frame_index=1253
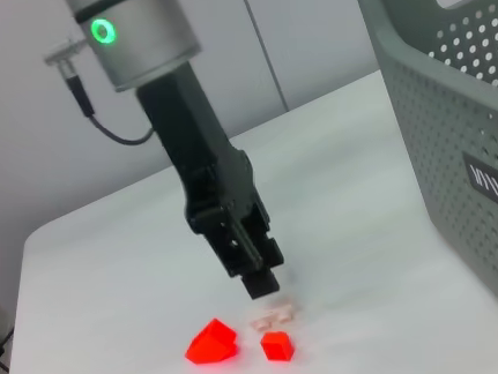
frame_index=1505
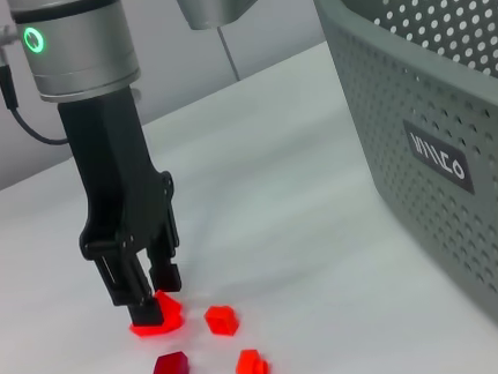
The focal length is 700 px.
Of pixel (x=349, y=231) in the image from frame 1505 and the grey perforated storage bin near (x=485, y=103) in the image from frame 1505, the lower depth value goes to the grey perforated storage bin near (x=485, y=103) in the image from frame 1505.
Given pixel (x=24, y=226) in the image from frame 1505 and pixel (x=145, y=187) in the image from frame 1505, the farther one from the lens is pixel (x=24, y=226) in the image from frame 1505.
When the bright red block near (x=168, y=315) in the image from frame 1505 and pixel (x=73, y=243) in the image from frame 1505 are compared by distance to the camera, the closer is the bright red block near (x=168, y=315) in the image from frame 1505.
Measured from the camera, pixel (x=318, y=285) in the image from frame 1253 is 48.1 cm away.
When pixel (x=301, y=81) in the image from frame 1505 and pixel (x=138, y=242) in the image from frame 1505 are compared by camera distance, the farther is pixel (x=301, y=81) in the image from frame 1505.
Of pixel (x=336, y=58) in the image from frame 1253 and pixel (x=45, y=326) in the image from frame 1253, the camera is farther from pixel (x=336, y=58) in the image from frame 1253.
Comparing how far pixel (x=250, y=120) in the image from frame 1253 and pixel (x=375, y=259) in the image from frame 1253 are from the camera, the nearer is pixel (x=375, y=259) in the image from frame 1253.
